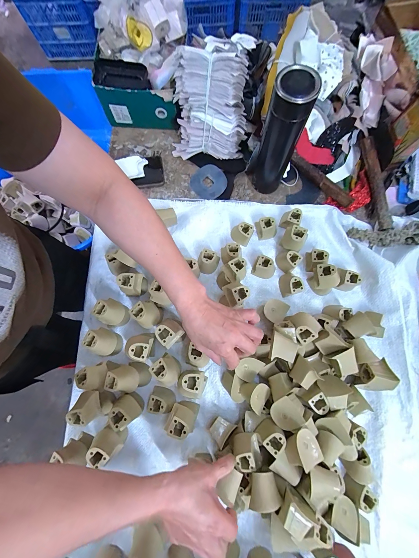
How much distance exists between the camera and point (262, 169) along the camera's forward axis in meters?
0.51

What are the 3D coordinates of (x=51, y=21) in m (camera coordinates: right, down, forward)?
(-0.974, -1.594, 1.398)

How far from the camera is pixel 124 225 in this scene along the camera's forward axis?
273 mm

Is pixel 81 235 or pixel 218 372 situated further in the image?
pixel 81 235

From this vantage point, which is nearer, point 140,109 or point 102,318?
point 102,318

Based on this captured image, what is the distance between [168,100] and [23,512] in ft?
2.15

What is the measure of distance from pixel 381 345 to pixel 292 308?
0.18 metres

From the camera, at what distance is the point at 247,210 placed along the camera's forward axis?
1.666 feet

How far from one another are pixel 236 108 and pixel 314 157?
0.21 meters

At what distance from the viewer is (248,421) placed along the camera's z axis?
0.38 metres

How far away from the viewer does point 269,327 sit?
0.44m

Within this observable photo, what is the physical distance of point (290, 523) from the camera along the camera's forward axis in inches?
11.62

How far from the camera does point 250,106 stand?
0.50 meters

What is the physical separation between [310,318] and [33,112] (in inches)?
17.16

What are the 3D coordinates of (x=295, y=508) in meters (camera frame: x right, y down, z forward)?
(0.115, 0.306, 0.302)

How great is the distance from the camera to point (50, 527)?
0.20 meters

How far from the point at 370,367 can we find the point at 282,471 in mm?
215

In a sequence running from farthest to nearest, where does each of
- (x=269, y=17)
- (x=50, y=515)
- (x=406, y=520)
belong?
(x=269, y=17), (x=406, y=520), (x=50, y=515)

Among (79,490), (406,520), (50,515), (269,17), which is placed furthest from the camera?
(269,17)

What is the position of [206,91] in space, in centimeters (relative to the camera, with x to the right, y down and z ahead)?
(-0.6, -35.6, 42.9)

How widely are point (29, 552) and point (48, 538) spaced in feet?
0.04

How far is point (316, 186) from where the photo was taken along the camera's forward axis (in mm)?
518

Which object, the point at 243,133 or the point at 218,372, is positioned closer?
the point at 218,372
